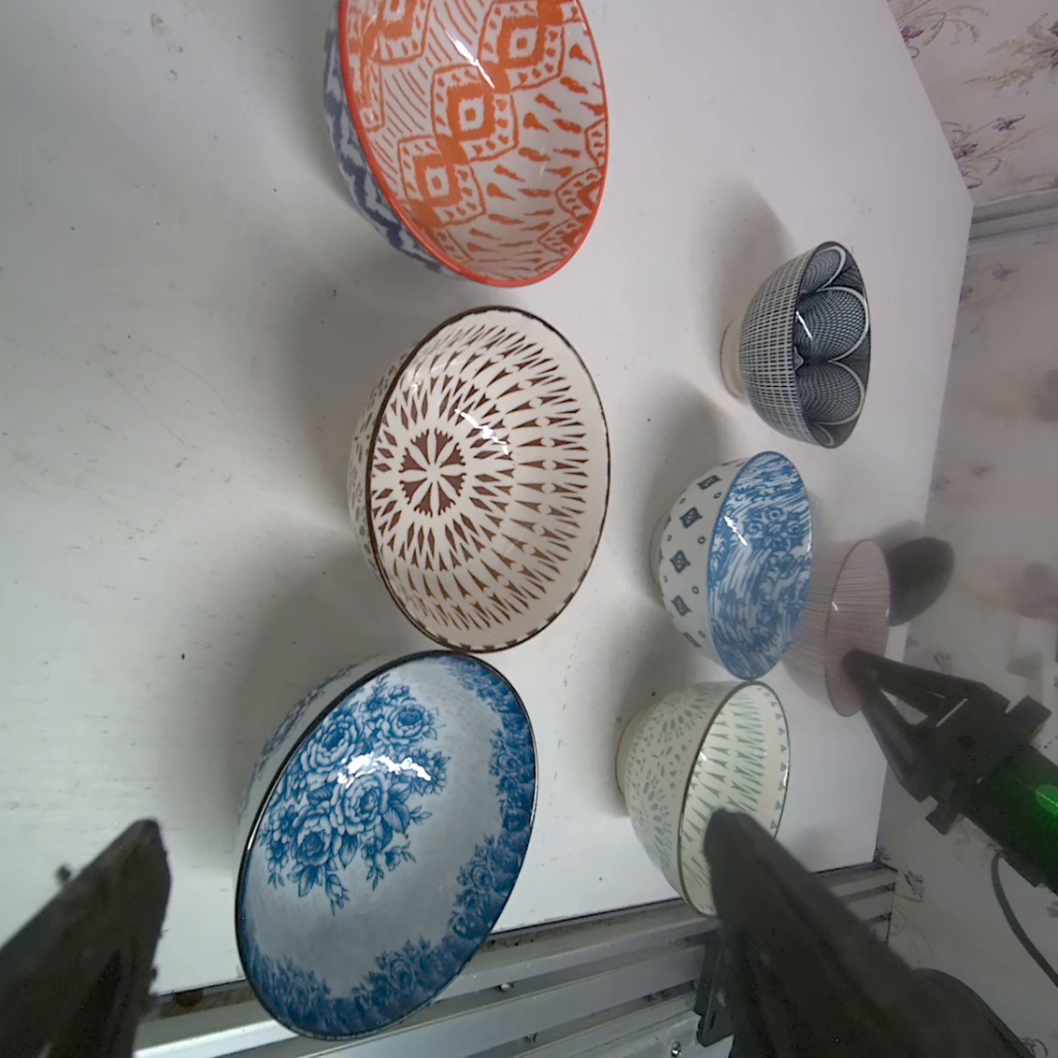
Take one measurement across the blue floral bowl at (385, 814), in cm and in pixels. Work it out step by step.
Actual size ≈ 10.5 cm
Opposite edges: (247, 836), (524, 853)
Size in the image = √((524 - 247)² + (853 - 836)²) = 278 px
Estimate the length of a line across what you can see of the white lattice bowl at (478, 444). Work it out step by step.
Actual size ≈ 10.7 cm
Opposite edges: (376, 571), (596, 390)
Size in the image = √((596 - 376)² + (571 - 390)²) = 285 px
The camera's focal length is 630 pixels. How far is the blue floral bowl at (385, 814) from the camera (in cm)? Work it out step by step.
Distance from the camera = focal length × actual size / size in the image = 630 × 10.5 / 278 = 23.8 cm
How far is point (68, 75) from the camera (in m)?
0.185
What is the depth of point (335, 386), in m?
0.243
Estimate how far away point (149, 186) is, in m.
0.200
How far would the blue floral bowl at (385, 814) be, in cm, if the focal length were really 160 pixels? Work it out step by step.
Distance from the camera = focal length × actual size / size in the image = 160 × 10.5 / 278 = 6.0 cm
